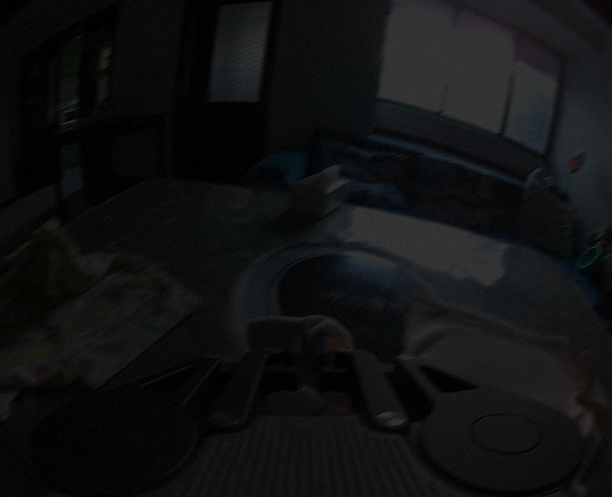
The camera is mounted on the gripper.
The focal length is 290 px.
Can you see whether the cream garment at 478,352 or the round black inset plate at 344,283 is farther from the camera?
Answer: The round black inset plate.
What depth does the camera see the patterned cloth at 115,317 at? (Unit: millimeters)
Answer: Approx. 266 mm.
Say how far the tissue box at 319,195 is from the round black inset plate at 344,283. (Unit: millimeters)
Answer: Approx. 221 mm.
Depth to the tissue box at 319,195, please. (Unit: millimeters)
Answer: Approx. 543 mm.
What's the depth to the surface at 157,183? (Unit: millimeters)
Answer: Approx. 659 mm.
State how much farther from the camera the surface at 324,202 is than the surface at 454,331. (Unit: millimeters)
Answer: Approx. 220 mm.
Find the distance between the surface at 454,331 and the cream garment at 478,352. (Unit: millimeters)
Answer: Approx. 44 mm.
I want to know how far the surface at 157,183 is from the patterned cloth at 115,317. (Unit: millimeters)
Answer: Approx. 518 mm.
